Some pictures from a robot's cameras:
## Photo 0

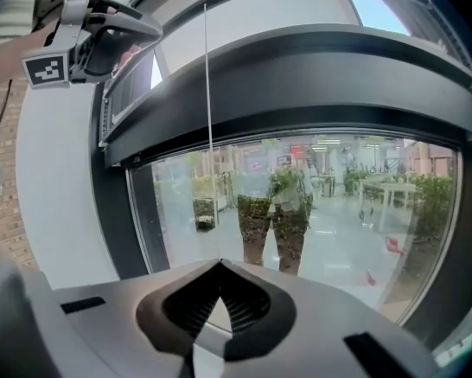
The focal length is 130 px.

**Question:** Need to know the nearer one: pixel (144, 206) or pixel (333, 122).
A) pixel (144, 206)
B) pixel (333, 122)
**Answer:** B) pixel (333, 122)

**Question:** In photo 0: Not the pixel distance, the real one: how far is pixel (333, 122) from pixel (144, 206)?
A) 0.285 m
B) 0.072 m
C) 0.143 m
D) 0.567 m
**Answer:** D) 0.567 m

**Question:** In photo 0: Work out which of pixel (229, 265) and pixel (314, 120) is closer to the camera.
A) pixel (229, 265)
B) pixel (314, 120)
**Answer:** A) pixel (229, 265)

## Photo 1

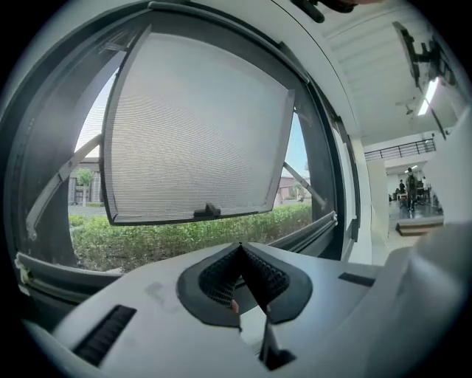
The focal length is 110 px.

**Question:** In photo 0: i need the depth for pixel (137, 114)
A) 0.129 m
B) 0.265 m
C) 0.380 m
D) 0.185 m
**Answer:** D) 0.185 m

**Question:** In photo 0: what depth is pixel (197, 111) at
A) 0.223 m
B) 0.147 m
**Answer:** B) 0.147 m

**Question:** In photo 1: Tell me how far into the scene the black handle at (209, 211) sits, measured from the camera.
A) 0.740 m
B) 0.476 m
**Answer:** B) 0.476 m

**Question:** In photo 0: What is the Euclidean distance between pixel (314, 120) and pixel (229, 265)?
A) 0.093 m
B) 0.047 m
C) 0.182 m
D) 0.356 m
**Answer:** C) 0.182 m

